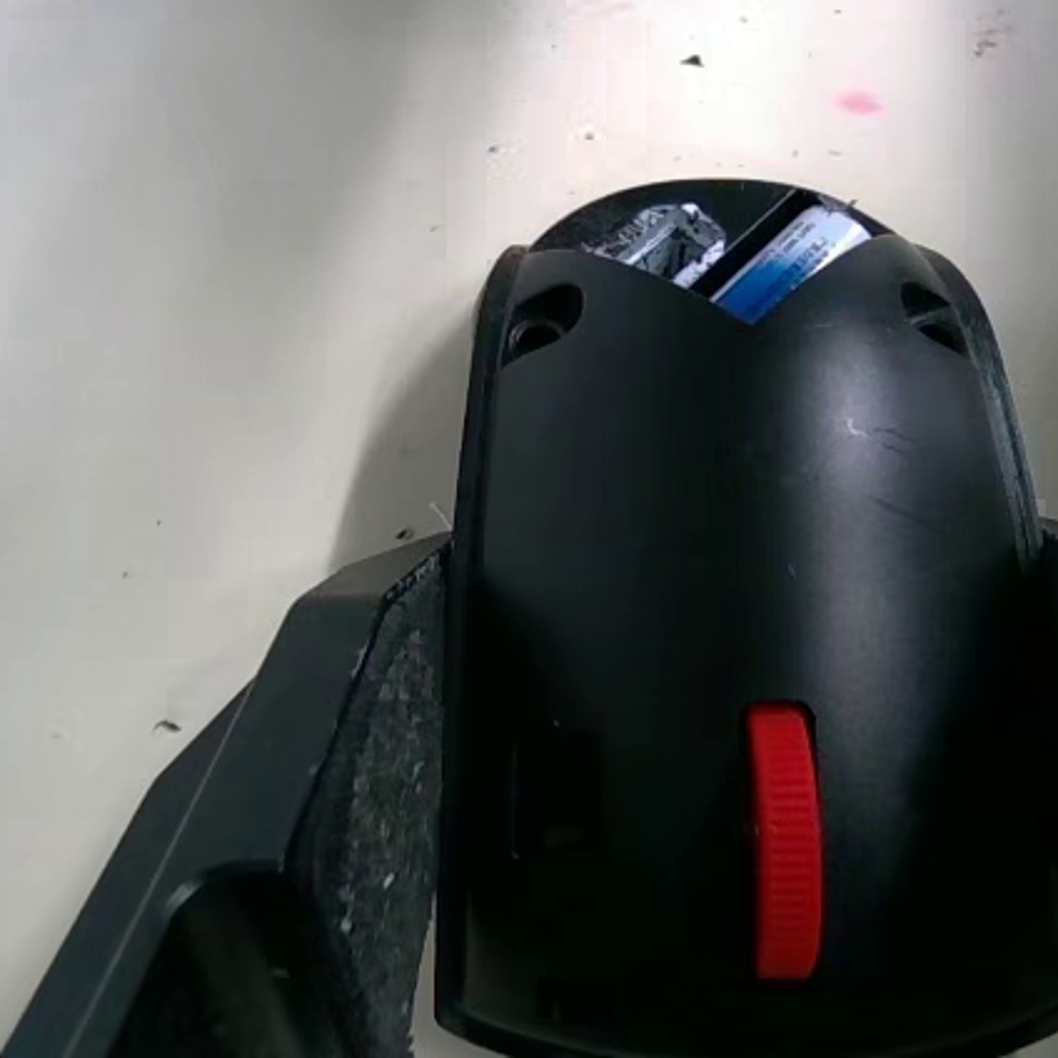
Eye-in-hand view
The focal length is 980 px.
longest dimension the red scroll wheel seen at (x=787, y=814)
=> That's around 2.0 centimetres.
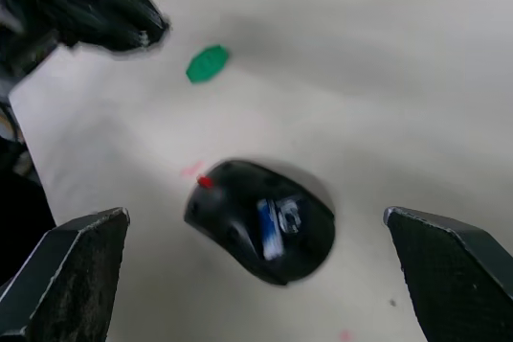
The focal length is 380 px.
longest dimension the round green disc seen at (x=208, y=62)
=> That's around 4.5 centimetres.
